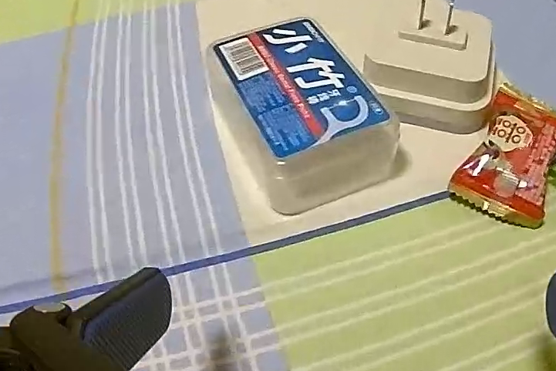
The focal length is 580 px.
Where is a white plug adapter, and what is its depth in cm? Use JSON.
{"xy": [433, 67], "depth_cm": 24.9}
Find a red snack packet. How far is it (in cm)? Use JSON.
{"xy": [500, 178], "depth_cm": 23.0}
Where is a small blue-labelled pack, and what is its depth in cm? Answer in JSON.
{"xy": [317, 136], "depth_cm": 21.2}
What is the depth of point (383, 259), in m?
0.21
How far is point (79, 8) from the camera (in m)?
0.32
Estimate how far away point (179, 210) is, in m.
0.22
